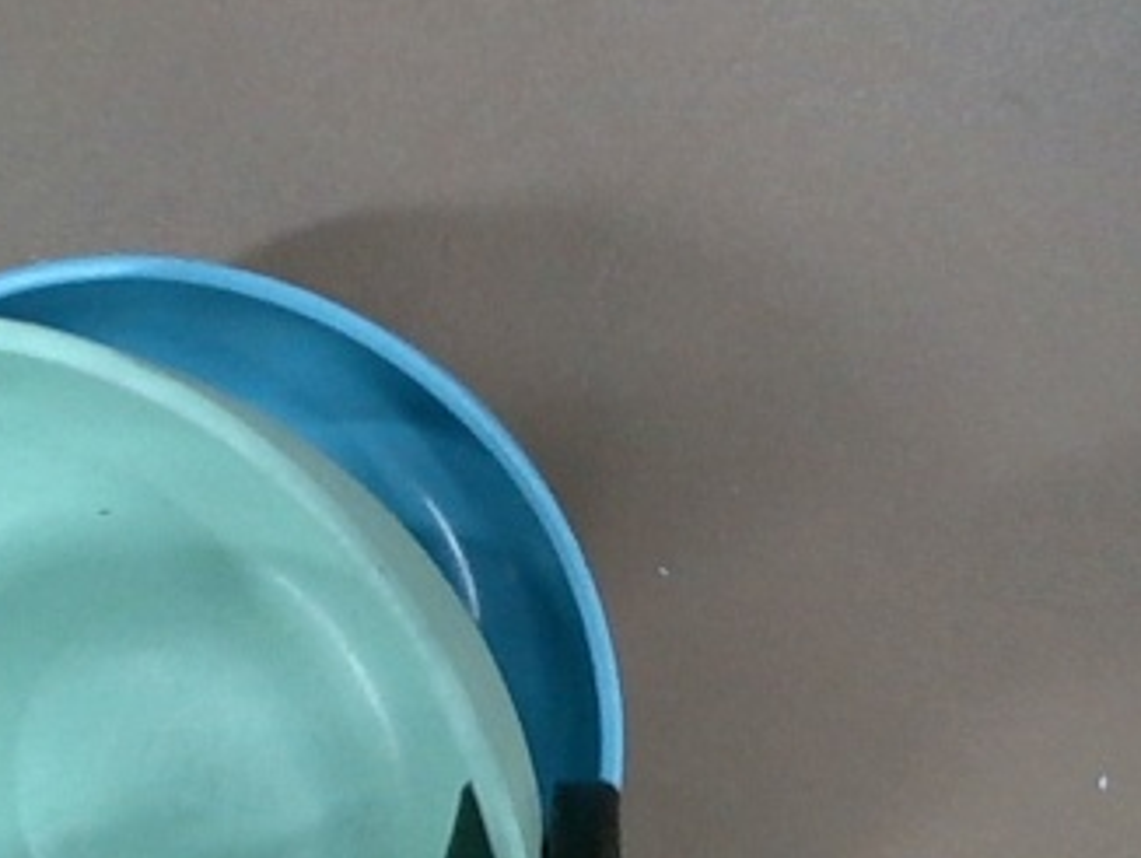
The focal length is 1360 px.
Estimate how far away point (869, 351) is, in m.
0.225
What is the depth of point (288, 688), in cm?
18.4
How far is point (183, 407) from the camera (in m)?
0.140
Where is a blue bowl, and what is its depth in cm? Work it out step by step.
Position in the image: (267, 341)
Endpoints: (88, 261), (616, 676)
Span in pixels = √((616 − 88)² + (676 − 261)²) = 672 px
Actual span ≈ 9.0 cm
Depth = focal length × actual span / span in pixels = 1360 × 9.0 / 672 = 18.2 cm
